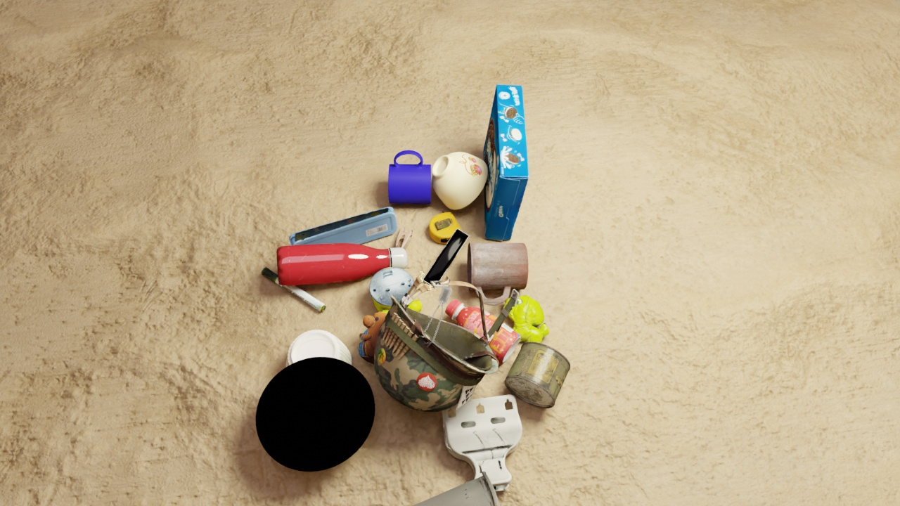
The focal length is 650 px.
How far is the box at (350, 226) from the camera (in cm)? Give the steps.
Endpoints: (290, 243), (395, 214)
Real size ≈ 21.2 cm
Apparent size = √((395 - 290)² + (243 - 214)²) = 109 px
Distance from the camera = focal length × real size / apparent size = 650 × 21.2 / 109 = 126.4 cm
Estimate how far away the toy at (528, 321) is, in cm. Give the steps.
Endpoints: (520, 295), (539, 342)
Real size ≈ 9.2 cm
Apparent size = √((539 - 520)² + (342 - 295)²) = 51 px
Distance from the camera = focal length × real size / apparent size = 650 × 9.2 / 51 = 117.3 cm
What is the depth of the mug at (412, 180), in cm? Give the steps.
Endpoints: (409, 149), (409, 204)
Real size ≈ 10.9 cm
Apparent size = 204 - 149 = 55 px
Distance from the camera = focal length × real size / apparent size = 650 × 10.9 / 55 = 128.8 cm
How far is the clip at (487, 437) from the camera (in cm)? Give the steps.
Endpoints: (496, 395), (496, 491)
Real size ≈ 15.4 cm
Apparent size = 491 - 395 = 96 px
Distance from the camera = focal length × real size / apparent size = 650 × 15.4 / 96 = 104.3 cm
